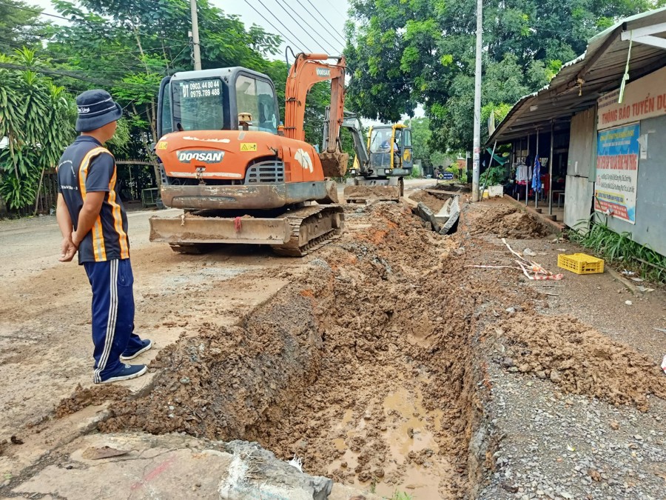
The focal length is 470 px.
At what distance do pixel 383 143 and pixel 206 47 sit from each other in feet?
24.1

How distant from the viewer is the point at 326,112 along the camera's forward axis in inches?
479

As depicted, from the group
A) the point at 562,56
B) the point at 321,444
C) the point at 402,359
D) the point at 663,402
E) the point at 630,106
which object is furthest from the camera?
the point at 562,56

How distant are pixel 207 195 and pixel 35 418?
4303 mm

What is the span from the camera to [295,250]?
23.3 ft

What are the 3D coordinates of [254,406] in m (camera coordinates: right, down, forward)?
(-0.63, 1.26, 3.80)

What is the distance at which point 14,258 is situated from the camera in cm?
802

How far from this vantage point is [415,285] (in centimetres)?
718

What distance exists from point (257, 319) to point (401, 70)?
696 inches

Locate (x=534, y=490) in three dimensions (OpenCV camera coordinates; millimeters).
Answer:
(1032, 1231, 2416)

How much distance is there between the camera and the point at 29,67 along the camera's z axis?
13.9m

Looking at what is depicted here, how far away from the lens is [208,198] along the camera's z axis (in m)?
6.79

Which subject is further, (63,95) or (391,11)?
(391,11)

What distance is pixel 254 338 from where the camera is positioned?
437 cm

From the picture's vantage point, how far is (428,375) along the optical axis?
16.1ft

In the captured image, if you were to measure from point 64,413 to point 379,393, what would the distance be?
8.96 feet

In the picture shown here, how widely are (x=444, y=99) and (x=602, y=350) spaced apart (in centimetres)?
1825

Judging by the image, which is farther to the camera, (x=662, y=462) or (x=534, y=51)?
(x=534, y=51)

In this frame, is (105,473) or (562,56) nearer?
(105,473)

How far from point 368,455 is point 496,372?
3.85ft

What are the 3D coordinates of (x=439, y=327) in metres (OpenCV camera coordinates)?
(1.26, 0.92, 5.61)

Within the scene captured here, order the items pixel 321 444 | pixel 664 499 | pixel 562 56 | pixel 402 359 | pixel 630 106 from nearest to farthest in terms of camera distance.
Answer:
pixel 664 499 → pixel 321 444 → pixel 402 359 → pixel 630 106 → pixel 562 56

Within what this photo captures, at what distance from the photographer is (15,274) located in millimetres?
6836
